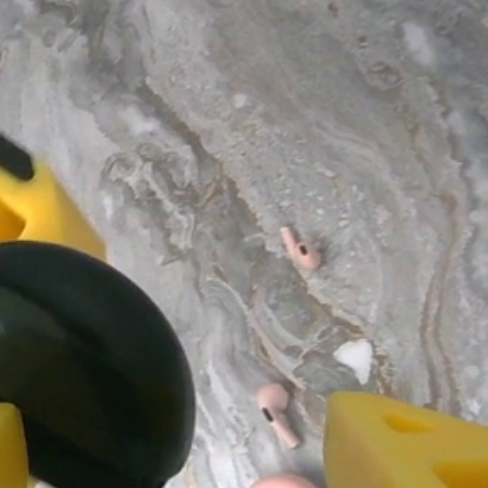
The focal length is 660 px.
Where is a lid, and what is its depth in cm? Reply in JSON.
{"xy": [55, 363], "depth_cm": 9.2}
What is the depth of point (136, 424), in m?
0.094
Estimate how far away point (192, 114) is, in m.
0.449
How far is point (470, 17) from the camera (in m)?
0.364
